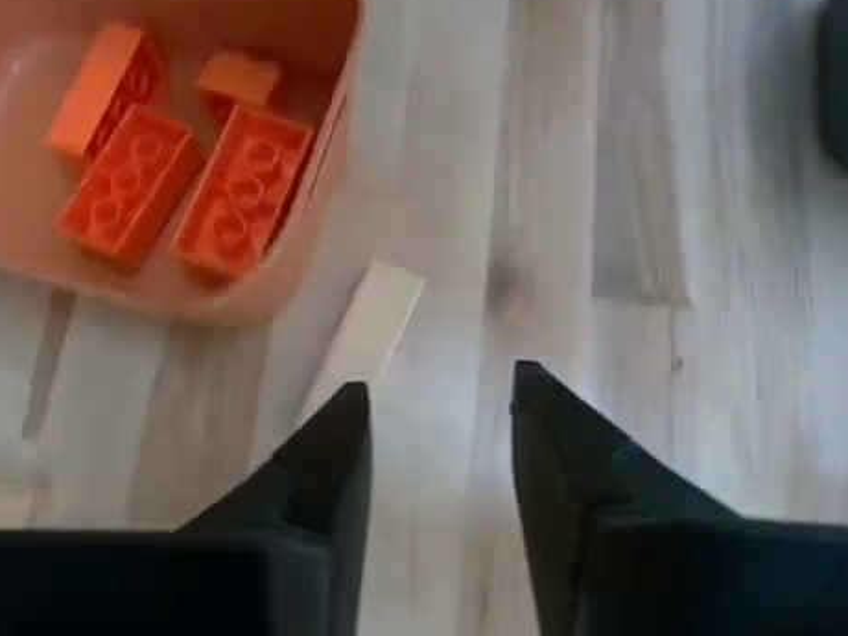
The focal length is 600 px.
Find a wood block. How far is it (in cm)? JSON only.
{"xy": [365, 332], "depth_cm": 25.0}
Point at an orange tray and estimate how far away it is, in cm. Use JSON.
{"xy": [292, 83], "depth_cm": 26.6}
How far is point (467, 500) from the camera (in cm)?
22.9
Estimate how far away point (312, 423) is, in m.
0.09
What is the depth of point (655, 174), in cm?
25.9
